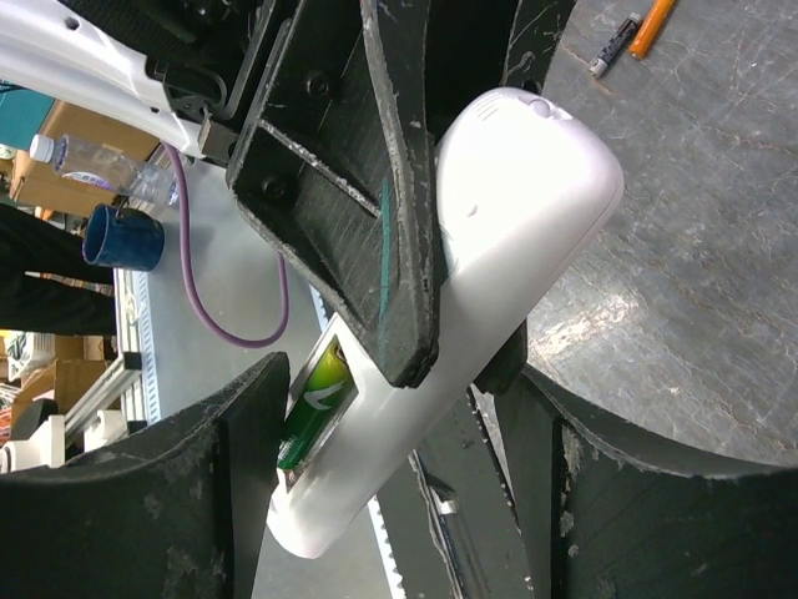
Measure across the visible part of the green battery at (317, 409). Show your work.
Physical size ~ 1.0 cm
Endpoints: (298, 398), (329, 417)
Apparent size = sqrt((329 - 298)**2 + (417 - 398)**2) = 36 px
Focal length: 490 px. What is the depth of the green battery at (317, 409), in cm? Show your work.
Depth = focal length * physical size / apparent size = 490 * 1.0 / 36 = 13.6 cm
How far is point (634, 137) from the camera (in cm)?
31.2
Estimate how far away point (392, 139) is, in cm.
9.9
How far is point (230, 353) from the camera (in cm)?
58.1
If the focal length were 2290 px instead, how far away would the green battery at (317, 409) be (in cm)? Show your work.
Depth = focal length * physical size / apparent size = 2290 * 1.0 / 36 = 63.6 cm
